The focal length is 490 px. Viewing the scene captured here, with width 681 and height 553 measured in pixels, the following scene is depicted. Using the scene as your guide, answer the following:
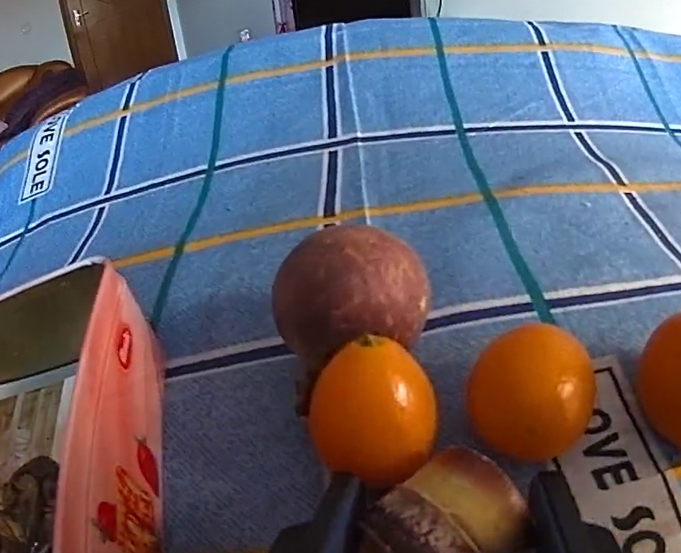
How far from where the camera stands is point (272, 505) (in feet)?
0.417

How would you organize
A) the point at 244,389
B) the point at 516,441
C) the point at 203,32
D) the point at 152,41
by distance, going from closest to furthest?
the point at 516,441 → the point at 244,389 → the point at 203,32 → the point at 152,41

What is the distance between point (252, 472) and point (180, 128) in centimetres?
25.7

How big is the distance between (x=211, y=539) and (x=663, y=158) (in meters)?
0.310

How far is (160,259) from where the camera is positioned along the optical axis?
0.237m

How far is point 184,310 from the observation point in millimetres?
203

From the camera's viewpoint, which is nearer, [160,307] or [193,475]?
[193,475]

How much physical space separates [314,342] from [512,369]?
54mm

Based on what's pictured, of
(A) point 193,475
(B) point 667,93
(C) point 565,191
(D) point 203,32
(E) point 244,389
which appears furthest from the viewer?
(D) point 203,32

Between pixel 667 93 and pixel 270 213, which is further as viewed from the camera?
pixel 667 93

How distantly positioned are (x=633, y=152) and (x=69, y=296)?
0.312 meters

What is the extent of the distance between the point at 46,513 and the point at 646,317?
21.5 centimetres

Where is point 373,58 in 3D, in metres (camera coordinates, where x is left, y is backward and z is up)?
(-0.016, -0.321, 0.155)

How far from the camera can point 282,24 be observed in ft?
7.026

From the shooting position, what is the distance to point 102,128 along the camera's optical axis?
330mm

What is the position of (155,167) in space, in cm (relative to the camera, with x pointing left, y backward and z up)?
(12.6, -30.8, 7.6)

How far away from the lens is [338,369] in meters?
0.118

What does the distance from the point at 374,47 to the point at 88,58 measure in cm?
412.6

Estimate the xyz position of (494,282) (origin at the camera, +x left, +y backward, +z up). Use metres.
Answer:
(-0.060, -0.183, -0.001)

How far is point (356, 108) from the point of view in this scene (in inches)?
11.99

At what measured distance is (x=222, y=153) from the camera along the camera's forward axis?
30.3 centimetres

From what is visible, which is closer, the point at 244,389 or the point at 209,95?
the point at 244,389

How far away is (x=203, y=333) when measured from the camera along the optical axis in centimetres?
19.0
